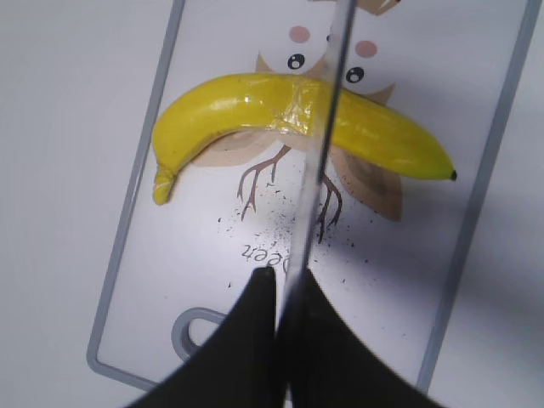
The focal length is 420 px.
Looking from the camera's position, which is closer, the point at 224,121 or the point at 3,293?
the point at 224,121

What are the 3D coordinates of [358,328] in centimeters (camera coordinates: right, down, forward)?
(5.5, 9.0, 27.4)

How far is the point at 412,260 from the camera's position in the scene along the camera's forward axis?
0.266 metres

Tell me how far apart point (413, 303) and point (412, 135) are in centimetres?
10.8

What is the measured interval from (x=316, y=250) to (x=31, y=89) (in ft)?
0.771

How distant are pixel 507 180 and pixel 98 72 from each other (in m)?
0.281

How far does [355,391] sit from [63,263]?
0.299m

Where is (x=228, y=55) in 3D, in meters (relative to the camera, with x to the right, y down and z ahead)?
(-0.031, -0.090, 0.276)

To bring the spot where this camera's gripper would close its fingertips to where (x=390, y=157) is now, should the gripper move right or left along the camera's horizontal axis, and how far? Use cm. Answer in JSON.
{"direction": "right", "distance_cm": 6.3}

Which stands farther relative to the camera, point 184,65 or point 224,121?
point 184,65

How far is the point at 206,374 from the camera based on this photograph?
0.069 meters

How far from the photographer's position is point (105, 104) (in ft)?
0.973

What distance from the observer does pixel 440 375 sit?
0.892 ft

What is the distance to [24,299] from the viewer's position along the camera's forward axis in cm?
31.7

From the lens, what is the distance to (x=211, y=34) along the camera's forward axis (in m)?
0.277

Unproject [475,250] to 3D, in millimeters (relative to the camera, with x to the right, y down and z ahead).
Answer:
(126, 37, 264)

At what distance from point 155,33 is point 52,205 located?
14.5 cm

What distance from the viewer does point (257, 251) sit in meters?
0.281

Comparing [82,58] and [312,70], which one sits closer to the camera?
[312,70]

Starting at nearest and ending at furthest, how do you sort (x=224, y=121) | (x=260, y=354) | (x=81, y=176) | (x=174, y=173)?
(x=260, y=354), (x=224, y=121), (x=174, y=173), (x=81, y=176)

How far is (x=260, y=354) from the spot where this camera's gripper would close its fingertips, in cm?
4.4

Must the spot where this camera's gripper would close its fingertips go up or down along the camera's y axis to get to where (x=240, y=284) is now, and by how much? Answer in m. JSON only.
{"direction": "down", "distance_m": 0.031}

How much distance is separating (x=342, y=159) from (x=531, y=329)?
0.516ft

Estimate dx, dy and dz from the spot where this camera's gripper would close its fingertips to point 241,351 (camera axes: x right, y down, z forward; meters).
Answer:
(-0.008, -0.003, -0.043)

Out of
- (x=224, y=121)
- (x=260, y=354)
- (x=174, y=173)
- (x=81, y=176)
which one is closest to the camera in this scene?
(x=260, y=354)

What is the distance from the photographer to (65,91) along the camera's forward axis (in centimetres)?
30.1

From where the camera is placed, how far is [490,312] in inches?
10.45
